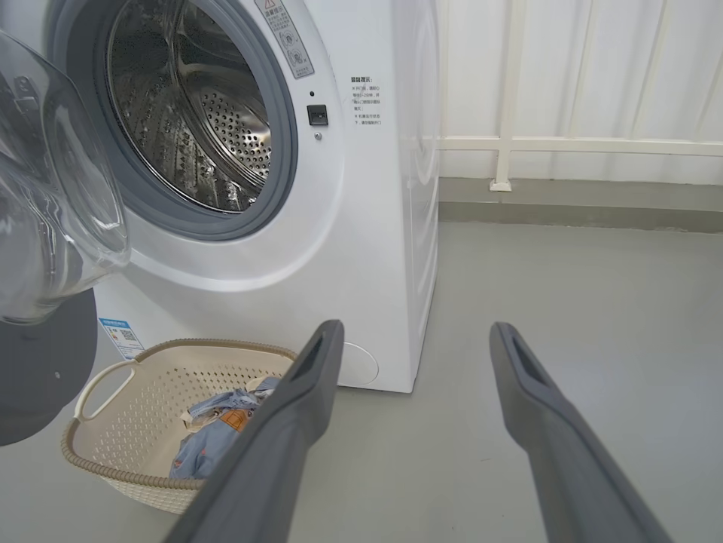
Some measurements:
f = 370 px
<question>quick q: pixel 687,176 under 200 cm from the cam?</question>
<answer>Yep.</answer>
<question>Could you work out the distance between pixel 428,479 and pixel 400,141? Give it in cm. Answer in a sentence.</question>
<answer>The vector from pixel 428,479 to pixel 400,141 has a length of 43.6 cm.</answer>
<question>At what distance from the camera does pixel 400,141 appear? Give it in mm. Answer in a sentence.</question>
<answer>From where the picture was taken, pixel 400,141 is about 388 mm away.</answer>
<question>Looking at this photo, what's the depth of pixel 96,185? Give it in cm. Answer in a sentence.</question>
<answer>Pixel 96,185 appears at a camera distance of 38.6 cm.</answer>
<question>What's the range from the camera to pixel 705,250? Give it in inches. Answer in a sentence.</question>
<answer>Pixel 705,250 is at a depth of 35.0 in.</answer>
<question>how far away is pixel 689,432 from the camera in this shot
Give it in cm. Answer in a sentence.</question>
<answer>In this image, the depth of pixel 689,432 is roughly 48.8 cm.</answer>
